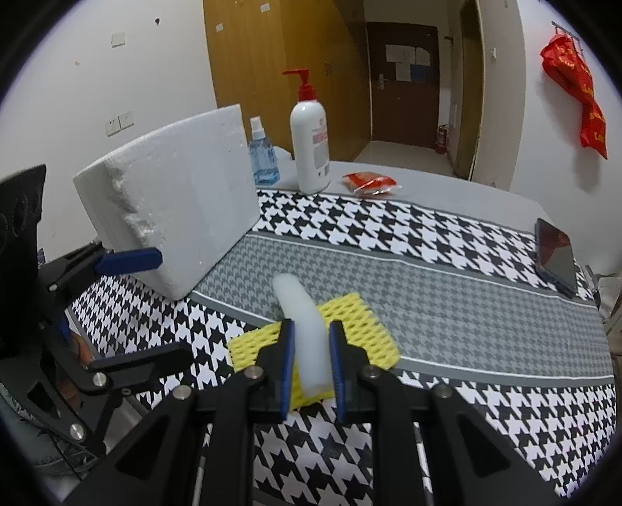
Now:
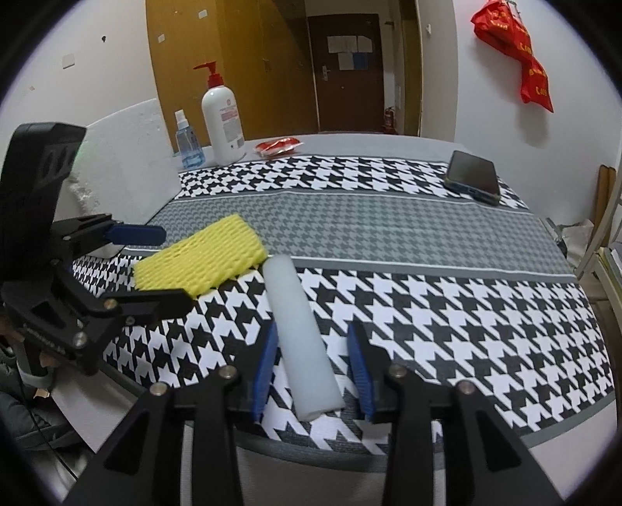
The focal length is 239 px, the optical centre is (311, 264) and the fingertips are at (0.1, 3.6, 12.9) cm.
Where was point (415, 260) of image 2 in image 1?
[517, 369]
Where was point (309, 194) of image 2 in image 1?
[423, 268]
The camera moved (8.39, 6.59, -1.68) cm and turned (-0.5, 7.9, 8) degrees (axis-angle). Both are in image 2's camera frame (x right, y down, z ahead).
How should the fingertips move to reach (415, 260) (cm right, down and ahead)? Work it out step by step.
Same point in image 1: (517, 369)
Lens distortion: too large to triangulate
Estimated depth: about 16.7 cm
Right of the camera: about 7.8 cm
Down from the camera: about -0.4 cm
Offset = (right, down, depth) - fingertips = (7.8, -0.4, 16.7) - (0.1, 3.6, 12.9) = (7.7, -4.0, 3.8) cm
Between the fingers? no
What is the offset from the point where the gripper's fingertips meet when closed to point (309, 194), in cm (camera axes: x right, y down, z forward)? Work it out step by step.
Same point in image 1: (423, 268)
Lens distortion: too large to triangulate
Estimated depth: about 25.6 cm
Right of the camera: about -0.2 cm
Down from the camera: about -7.8 cm
Offset = (right, down, depth) - fingertips = (-0.2, -7.8, 25.6) - (0.1, 3.6, 12.9) = (-0.3, -11.4, 12.7) cm
Between the fingers? no
